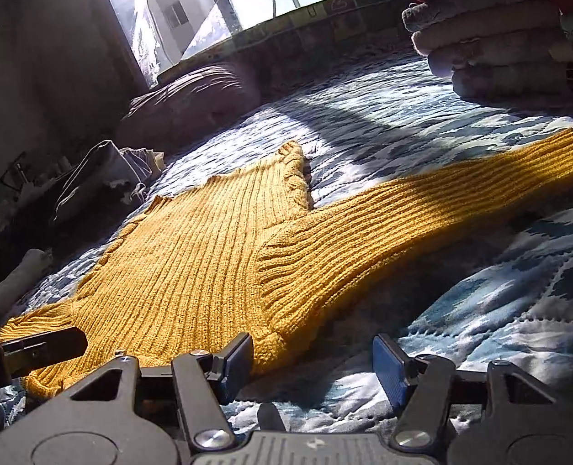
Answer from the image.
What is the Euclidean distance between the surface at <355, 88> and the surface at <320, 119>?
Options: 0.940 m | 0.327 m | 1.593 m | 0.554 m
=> 0.327 m
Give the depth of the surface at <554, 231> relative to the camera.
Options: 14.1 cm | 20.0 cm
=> 14.1 cm
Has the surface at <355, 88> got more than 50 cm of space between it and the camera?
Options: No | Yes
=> Yes
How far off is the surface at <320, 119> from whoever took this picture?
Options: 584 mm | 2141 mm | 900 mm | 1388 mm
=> 584 mm
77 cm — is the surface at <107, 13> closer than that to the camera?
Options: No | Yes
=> No
